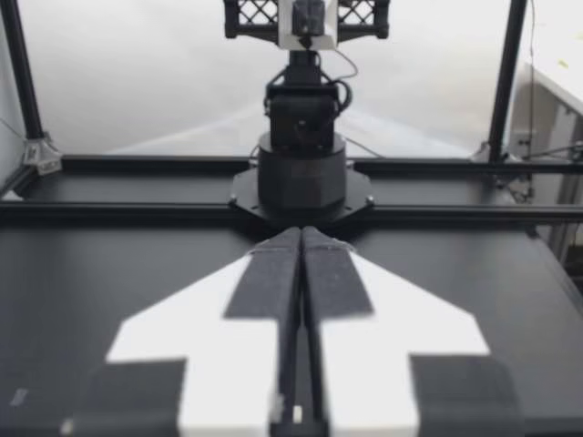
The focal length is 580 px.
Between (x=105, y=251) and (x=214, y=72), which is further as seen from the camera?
(x=214, y=72)

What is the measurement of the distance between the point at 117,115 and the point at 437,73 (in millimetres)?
557

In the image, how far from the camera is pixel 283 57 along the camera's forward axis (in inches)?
38.27

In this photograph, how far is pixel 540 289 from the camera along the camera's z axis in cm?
65.5

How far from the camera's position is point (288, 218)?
0.75 meters

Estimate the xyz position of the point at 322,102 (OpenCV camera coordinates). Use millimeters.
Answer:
(16, -132, 678)

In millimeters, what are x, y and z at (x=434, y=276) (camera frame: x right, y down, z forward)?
(146, 71, 678)

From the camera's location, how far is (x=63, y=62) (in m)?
0.97

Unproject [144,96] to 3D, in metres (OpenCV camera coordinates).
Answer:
(-0.284, -0.204, 1.001)

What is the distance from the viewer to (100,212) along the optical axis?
80.7 cm

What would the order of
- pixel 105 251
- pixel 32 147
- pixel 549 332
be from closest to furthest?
pixel 549 332
pixel 105 251
pixel 32 147

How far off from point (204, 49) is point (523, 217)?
1.866 ft

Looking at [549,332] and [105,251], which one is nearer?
[549,332]

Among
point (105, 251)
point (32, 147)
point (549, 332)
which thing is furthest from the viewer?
point (32, 147)

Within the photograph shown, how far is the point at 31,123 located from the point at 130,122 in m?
0.16

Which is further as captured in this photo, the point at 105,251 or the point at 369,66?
the point at 369,66

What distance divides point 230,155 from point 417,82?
350 millimetres

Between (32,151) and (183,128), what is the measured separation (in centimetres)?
24.8

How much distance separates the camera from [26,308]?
0.63 metres

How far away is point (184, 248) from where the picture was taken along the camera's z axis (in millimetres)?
737

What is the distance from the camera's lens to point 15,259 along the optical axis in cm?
71.4

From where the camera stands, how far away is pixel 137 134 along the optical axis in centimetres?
103.3

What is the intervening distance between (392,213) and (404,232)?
39mm
